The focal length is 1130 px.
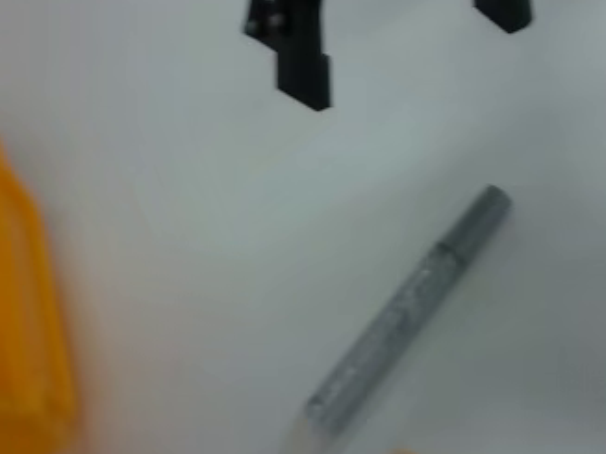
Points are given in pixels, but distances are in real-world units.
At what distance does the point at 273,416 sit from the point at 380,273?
71 mm

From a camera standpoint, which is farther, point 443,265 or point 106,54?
point 106,54

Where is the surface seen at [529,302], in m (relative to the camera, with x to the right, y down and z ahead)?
(0.083, 0.028, 0.422)

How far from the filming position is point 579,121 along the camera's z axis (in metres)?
0.460

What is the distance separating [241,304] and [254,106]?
0.344 ft

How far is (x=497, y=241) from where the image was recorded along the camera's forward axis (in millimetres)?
440

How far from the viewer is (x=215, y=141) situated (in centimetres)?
51.4

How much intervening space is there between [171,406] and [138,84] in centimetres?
17.9

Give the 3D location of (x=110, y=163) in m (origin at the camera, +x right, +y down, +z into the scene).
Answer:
(-0.091, -0.030, 0.527)

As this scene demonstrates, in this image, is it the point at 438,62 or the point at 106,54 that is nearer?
the point at 438,62

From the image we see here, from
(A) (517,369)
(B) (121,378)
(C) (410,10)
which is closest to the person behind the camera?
(A) (517,369)

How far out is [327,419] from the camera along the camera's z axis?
40.9 cm

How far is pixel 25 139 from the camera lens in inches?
21.79

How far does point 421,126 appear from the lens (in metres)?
0.482

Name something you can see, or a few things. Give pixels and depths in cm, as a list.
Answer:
- glue stick (397, 321): 41.9 cm

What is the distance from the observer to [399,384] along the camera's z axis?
0.419 meters

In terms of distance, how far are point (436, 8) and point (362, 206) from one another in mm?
109

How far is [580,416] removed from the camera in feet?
1.289
